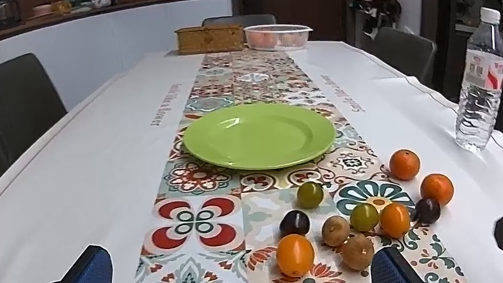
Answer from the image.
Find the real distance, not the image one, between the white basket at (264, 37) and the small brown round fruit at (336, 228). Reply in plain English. A string stretched from the white basket at (264, 37) to the small brown round fruit at (336, 228) would measure 981 millimeters.
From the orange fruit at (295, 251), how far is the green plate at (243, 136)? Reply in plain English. A string stretched from the orange fruit at (295, 251) to the green plate at (243, 136) would measure 262 millimeters.
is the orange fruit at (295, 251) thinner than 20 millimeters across nope
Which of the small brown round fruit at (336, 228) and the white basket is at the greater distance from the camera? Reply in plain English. In terms of distance to the camera, between the small brown round fruit at (336, 228) and the white basket the larger belongs to the white basket.
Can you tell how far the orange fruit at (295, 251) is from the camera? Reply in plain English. Looking through the camera, the orange fruit at (295, 251) is about 243 millimeters away.
